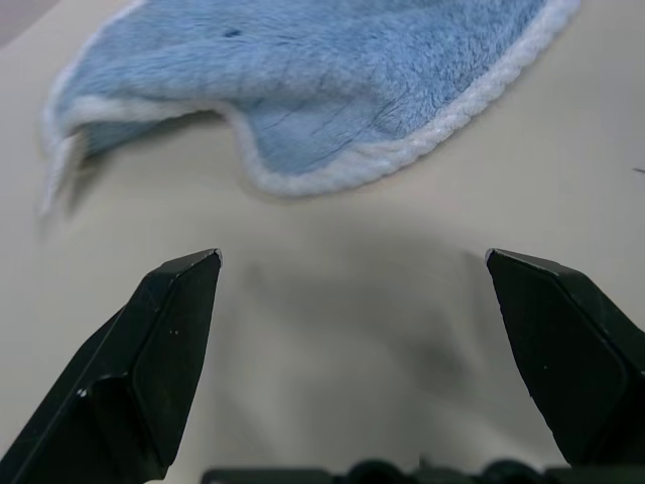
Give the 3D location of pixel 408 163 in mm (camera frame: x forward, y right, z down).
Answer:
(132, 29, -27)

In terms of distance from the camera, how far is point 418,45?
13.1cm

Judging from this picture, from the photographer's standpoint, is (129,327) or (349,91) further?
(349,91)

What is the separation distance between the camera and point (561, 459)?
8.9cm

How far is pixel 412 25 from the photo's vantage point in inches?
5.25

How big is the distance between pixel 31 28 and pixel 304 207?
260 mm

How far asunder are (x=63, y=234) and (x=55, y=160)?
38mm

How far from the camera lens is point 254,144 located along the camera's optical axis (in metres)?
0.152

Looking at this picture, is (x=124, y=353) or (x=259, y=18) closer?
(x=124, y=353)

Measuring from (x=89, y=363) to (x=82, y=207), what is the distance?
0.457ft

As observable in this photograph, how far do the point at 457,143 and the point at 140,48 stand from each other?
0.457ft

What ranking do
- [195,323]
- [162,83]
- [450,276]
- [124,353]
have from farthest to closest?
[162,83] → [450,276] → [195,323] → [124,353]

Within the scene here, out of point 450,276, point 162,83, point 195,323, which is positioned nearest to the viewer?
point 195,323

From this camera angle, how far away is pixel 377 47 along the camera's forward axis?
131mm

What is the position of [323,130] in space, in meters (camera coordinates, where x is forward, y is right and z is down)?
(0.141, 0.000, -0.040)

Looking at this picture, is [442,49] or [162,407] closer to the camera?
[162,407]

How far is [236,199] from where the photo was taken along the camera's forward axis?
0.148 m

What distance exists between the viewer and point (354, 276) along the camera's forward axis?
0.125 meters

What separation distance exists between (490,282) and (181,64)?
0.131 metres

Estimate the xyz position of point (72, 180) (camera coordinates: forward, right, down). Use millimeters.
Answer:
(182, -116, -29)

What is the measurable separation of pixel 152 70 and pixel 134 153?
0.134ft

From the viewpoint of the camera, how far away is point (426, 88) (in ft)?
0.427

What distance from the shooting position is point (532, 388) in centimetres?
8.1
